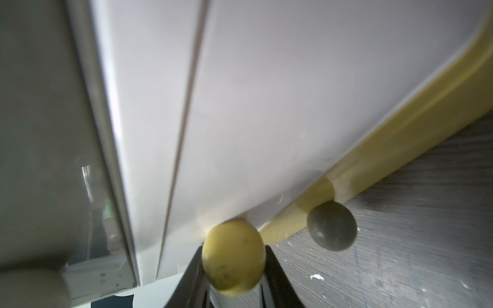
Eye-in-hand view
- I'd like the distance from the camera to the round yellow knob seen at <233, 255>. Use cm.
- Roughly 7.4cm
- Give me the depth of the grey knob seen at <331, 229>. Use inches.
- Roughly 4.0in
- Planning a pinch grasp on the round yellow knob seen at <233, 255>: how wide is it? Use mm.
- Roughly 29mm
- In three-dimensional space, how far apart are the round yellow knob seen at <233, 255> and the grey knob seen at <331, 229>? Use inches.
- Roughly 2.5in
